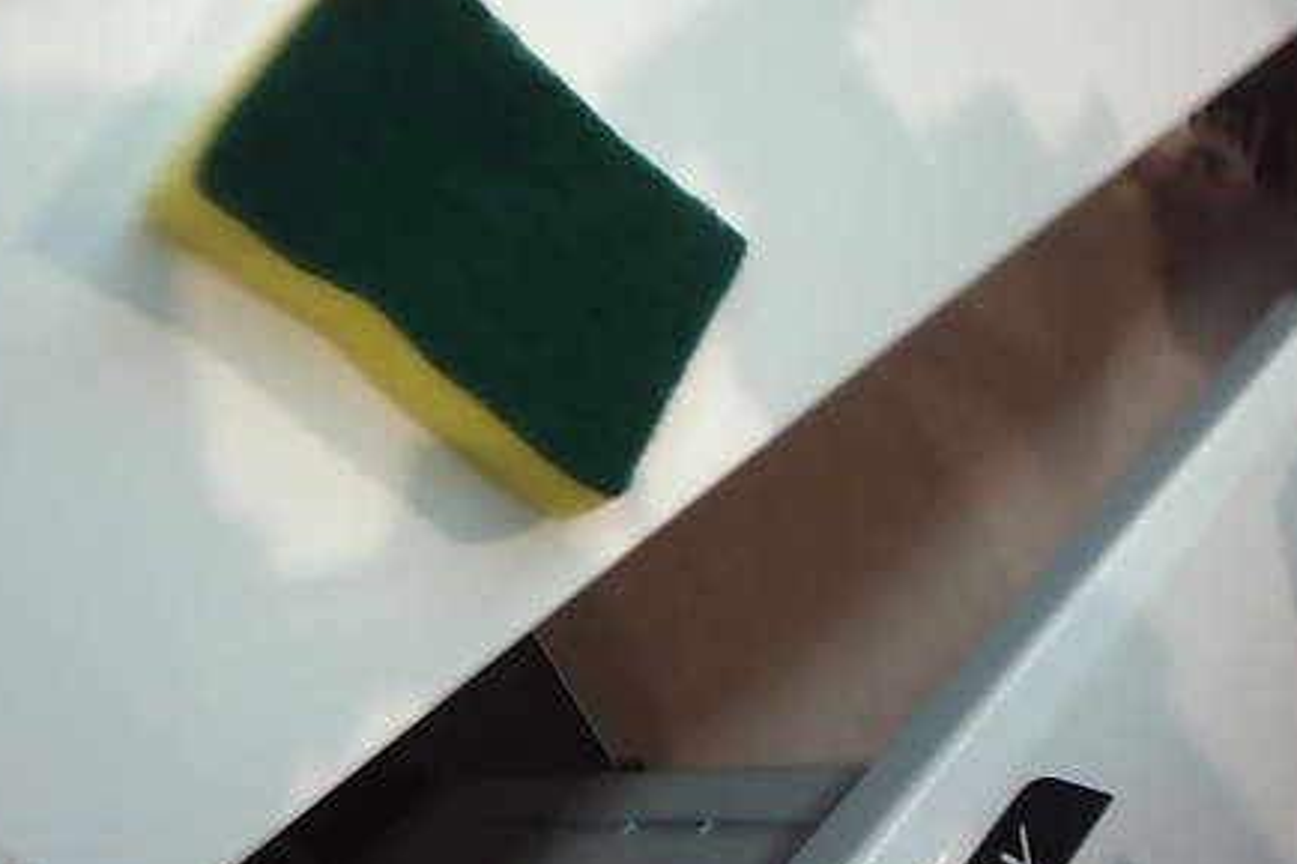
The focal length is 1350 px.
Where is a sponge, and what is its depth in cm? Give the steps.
Position in the image: (464, 201)
Endpoints: (254, 53), (655, 424)
Size in pixels = √((655 - 254)² + (424 - 53)²) = 546 px
Real size ≈ 10.2 cm
Depth = focal length · real size / size in pixels = 1350 · 10.2 / 546 = 25.2 cm
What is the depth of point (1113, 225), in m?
1.704
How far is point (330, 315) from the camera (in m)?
0.251
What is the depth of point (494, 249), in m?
0.258
